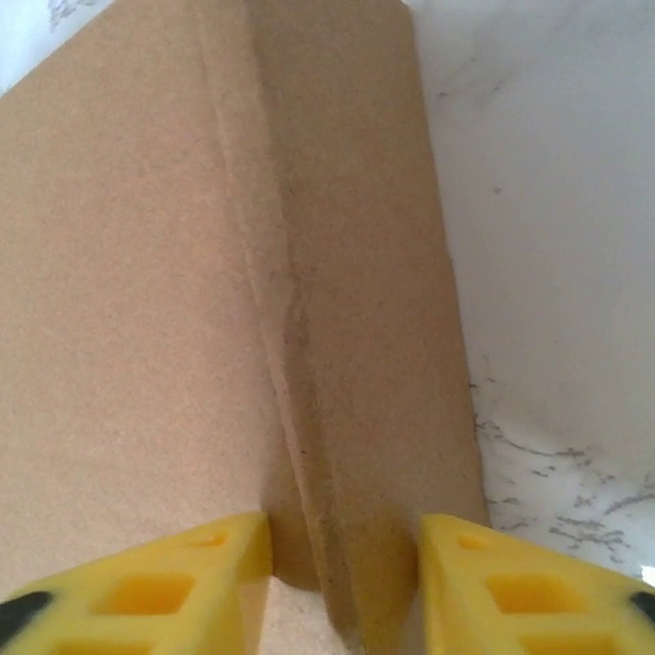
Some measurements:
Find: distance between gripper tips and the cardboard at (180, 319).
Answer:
About 47 mm from the cardboard at (180, 319).
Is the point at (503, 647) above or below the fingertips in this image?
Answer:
In the image, the point at (503, 647) is below the fingertips.
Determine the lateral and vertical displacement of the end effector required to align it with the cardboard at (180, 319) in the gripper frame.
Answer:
You'd move 28 mm to the left and 35 mm up.
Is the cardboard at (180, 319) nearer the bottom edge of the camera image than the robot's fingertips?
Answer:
No.
